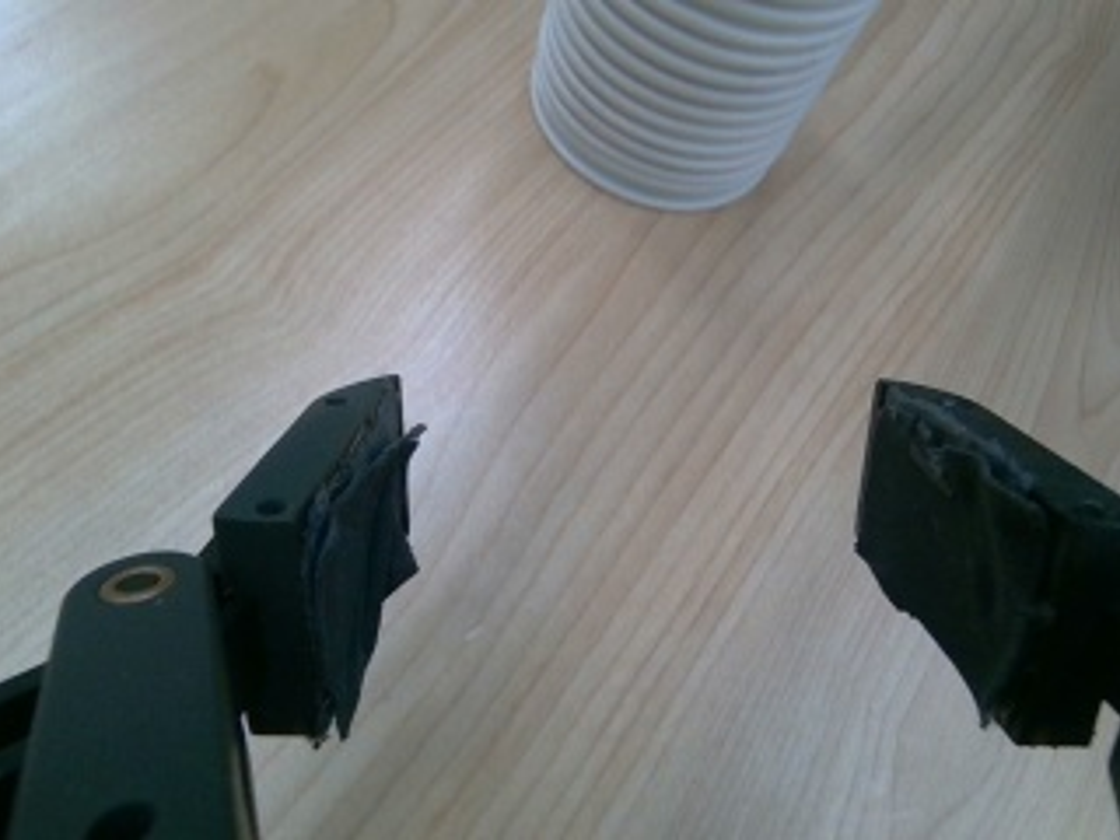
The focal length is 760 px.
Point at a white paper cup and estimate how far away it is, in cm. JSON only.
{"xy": [677, 85], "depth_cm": 16.6}
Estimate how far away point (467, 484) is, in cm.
16.2
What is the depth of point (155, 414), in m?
0.154
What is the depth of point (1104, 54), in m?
0.270
